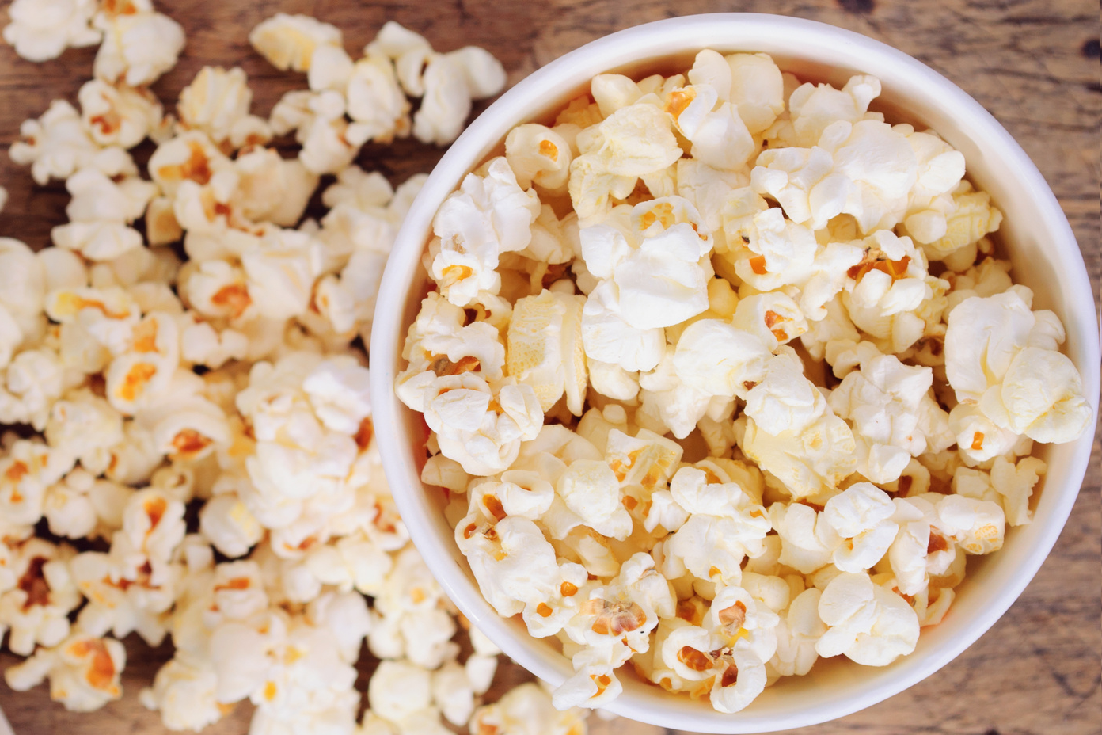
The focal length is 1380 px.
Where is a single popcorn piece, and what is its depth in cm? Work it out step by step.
Position in the image: (481, 232)
Edges: (446, 296), (511, 166)
Size in pixels = sqrt((511 - 446)**2 + (296 - 166)**2) = 145 px
Physical size ~ 2.6 cm
Depth = focal length * physical size / size in pixels = 1380 * 2.6 / 145 = 24.7 cm
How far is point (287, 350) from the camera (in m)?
0.322
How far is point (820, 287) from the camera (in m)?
0.245
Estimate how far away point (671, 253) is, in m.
0.236
